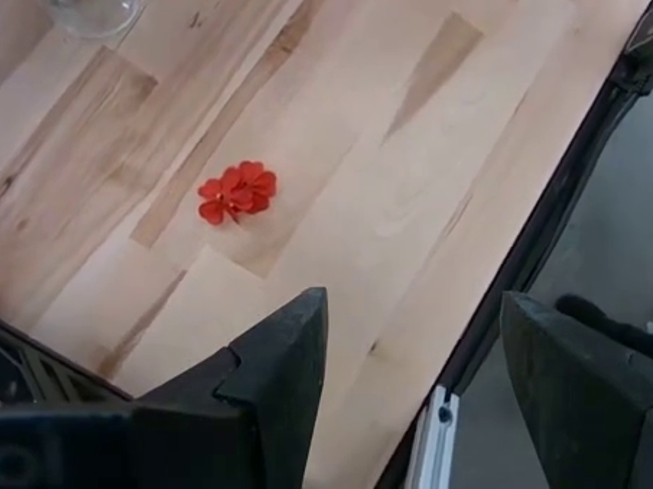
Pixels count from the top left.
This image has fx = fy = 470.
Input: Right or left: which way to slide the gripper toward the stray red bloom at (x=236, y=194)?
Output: Left, I think.
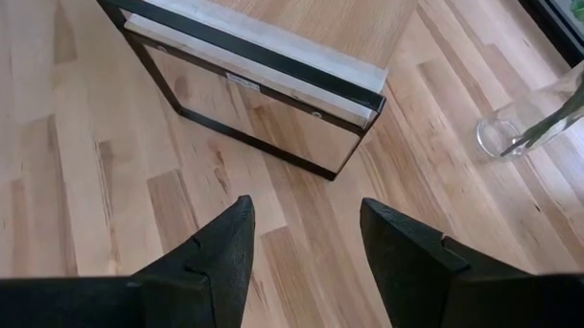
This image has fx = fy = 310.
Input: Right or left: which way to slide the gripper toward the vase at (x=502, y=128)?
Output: Right, I think.
